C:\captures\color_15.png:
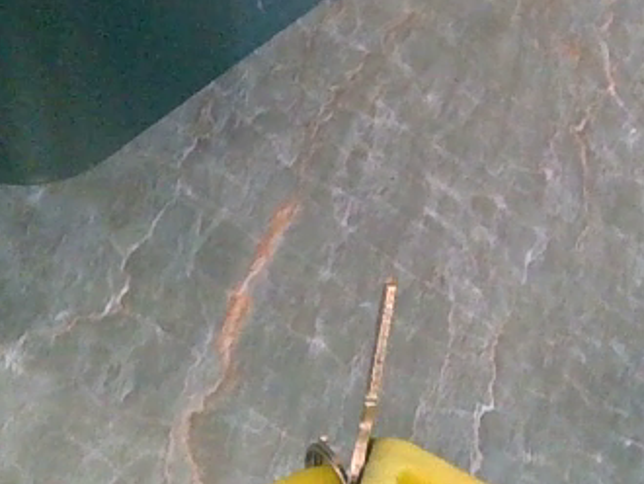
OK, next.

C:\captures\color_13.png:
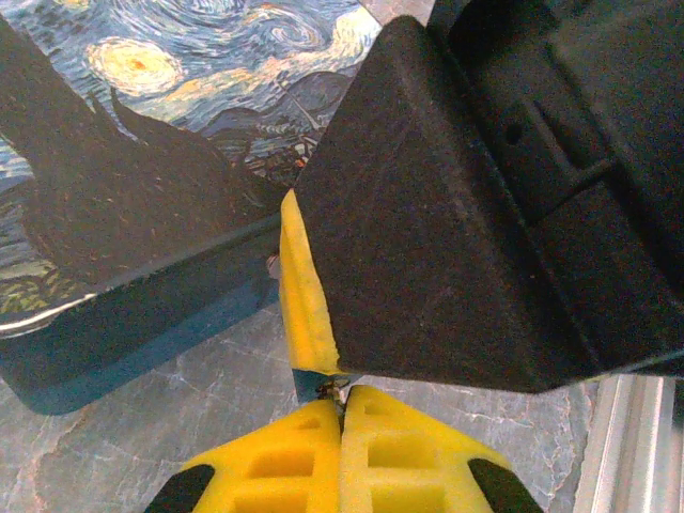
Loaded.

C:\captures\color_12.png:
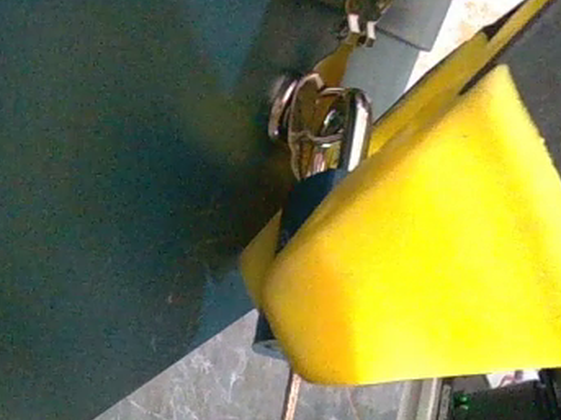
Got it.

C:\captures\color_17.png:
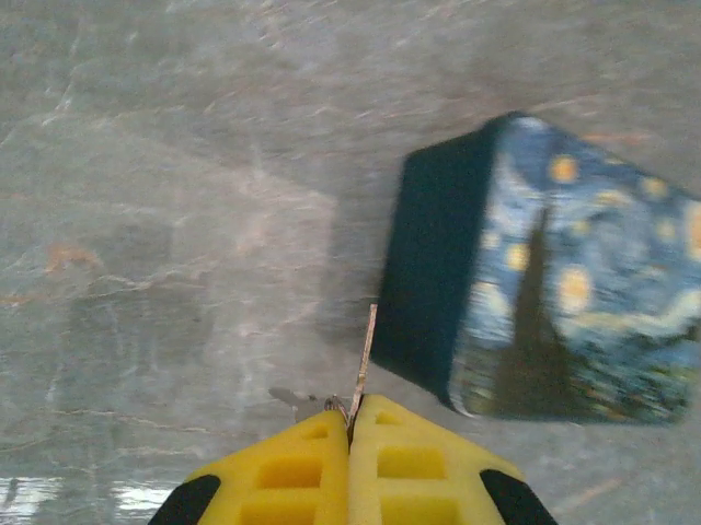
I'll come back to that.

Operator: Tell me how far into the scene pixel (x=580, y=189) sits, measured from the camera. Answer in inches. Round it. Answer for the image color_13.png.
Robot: 2 inches.
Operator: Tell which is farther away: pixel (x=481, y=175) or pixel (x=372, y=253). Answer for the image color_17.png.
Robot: Pixel (x=372, y=253).
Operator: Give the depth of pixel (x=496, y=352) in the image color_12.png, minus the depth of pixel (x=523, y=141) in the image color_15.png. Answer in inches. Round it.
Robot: -9 inches.
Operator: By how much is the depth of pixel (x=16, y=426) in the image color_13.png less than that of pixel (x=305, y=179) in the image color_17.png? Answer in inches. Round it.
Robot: 4 inches.
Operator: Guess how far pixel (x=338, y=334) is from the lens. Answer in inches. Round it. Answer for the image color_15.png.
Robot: 9 inches.
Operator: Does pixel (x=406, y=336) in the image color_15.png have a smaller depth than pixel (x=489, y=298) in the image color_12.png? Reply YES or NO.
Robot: NO.
